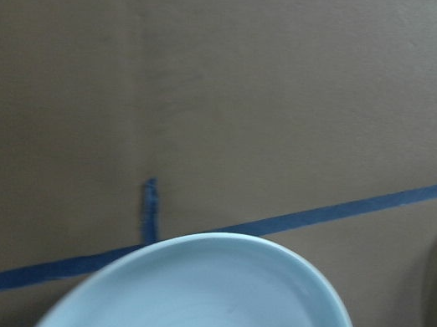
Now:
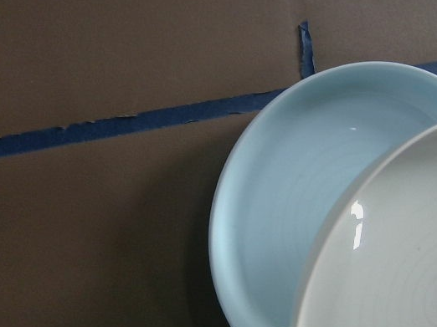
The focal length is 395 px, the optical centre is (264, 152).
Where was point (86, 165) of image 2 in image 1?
out of view
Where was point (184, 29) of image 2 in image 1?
out of view
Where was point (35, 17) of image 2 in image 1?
out of view
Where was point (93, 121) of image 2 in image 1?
out of view
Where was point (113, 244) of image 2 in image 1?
out of view
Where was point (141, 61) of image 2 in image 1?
out of view
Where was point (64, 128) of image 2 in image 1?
out of view
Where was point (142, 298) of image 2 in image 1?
out of view
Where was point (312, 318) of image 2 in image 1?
out of view
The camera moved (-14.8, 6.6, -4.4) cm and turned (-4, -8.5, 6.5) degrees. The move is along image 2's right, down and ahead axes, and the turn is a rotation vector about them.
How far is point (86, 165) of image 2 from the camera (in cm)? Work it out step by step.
Match in image 1: out of view, so can't triangulate
Depth ≈ 20.0 cm
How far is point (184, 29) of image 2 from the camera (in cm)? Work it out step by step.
Match in image 1: out of view, so can't triangulate
Depth ≈ 20.9 cm
